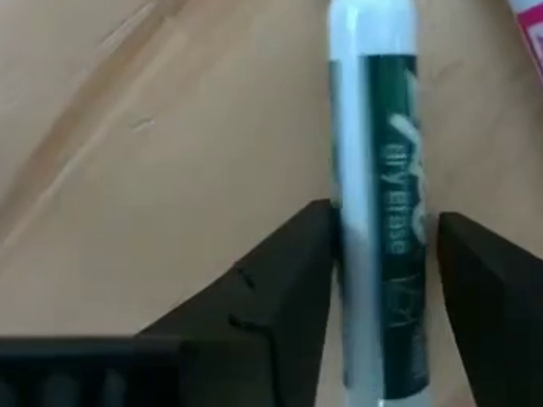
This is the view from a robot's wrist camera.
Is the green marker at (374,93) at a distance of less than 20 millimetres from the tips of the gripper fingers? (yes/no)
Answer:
no
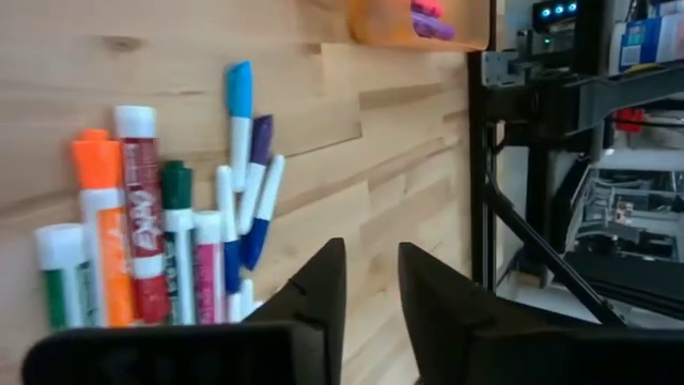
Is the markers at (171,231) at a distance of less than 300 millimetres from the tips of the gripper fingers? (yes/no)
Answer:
yes
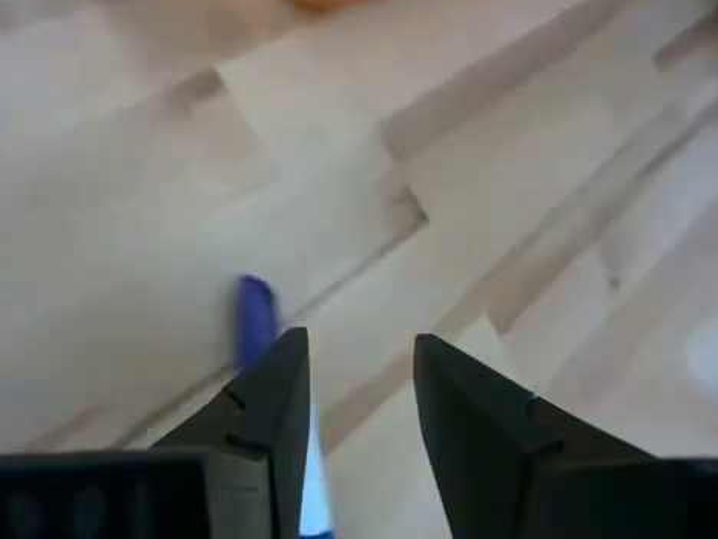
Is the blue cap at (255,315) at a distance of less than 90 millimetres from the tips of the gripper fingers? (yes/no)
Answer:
yes
